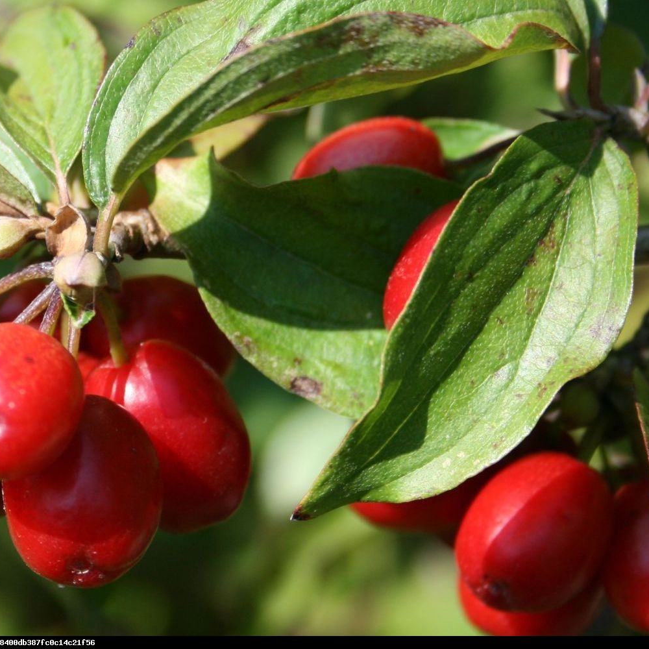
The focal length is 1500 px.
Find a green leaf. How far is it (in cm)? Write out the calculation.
Pixel: (497, 320)
Edge pixels: (313, 515), (614, 142)
Apparent size = sqrt((614 - 313)^2 + (515 - 142)^2) = 479 px
Actual size ≈ 4.3 cm
Distance = focal length * actual size / apparent size = 1500 * 4.3 / 479 = 13.5 cm
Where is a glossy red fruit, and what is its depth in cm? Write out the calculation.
Pixel: (183, 431)
Edge pixels: (140, 346), (228, 515)
Apparent size = sqrt((228 - 140)^2 + (515 - 346)^2) = 191 px
Actual size ≈ 1.8 cm
Distance = focal length * actual size / apparent size = 1500 * 1.8 / 191 = 14.1 cm
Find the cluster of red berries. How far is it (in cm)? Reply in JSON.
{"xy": [30, 414], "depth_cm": 12.2}
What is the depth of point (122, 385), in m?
0.141
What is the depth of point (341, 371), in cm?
14.7
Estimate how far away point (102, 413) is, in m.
0.131
